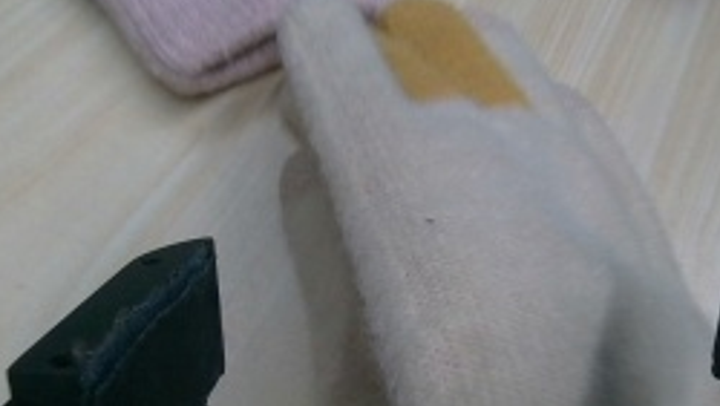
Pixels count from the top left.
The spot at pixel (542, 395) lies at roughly 100 mm from the camera.
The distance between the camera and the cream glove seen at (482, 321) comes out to 107 mm.
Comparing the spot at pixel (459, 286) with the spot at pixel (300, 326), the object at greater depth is the spot at pixel (300, 326).
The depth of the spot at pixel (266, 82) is 199 mm.
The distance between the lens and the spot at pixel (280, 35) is 166 mm.
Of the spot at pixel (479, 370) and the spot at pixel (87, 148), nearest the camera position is the spot at pixel (479, 370).
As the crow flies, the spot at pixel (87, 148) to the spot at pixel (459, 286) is 123 mm.
